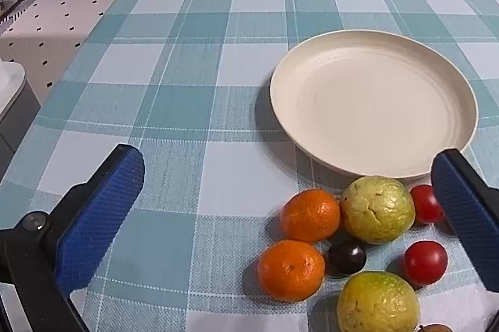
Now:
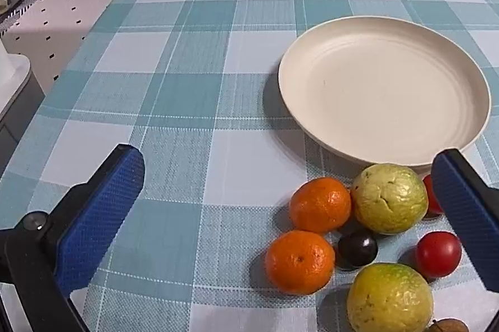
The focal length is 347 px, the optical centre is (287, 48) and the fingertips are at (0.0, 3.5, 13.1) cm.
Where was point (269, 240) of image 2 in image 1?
[261, 249]
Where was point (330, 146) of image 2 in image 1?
[320, 158]
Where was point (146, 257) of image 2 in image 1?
[142, 265]
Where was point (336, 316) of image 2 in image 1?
[327, 321]
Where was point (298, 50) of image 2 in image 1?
[289, 63]
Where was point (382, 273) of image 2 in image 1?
[370, 281]
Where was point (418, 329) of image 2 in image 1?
out of view
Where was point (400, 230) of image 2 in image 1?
[388, 240]
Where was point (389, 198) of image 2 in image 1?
[376, 209]
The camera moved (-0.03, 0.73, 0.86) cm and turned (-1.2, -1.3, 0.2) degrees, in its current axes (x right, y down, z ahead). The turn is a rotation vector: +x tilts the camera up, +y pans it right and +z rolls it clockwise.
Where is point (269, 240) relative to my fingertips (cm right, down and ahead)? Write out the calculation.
Match in image 1: (261, 249)
Lens distortion: too large to triangulate
Estimated depth ≈ 23.5 cm
Right of the camera ≈ -1.3 cm
Down from the camera ≈ 14.7 cm
Offset = (right, down, depth) − fingertips = (-1.3, 14.7, 23.5) − (0.0, 3.5, 13.1) = (-1.3, 11.2, 10.4) cm
Is that point where the fingertips would close? no
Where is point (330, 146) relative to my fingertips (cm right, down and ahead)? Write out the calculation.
Match in image 1: (320, 158)
Lens distortion: small
Without the rotation = (320, 158) rotated by (1.2, 1.3, -0.2) degrees = (328, 150)
Shift in y = 150 − 146 = 4 px, too small to triangulate
Estimated depth ≈ 27.3 cm
Right of the camera ≈ 3.5 cm
Down from the camera ≈ 8.0 cm
Offset = (right, down, depth) − fingertips = (3.5, 8.0, 27.3) − (0.0, 3.5, 13.1) = (3.5, 4.5, 14.2) cm
Is that point where the fingertips would close? no
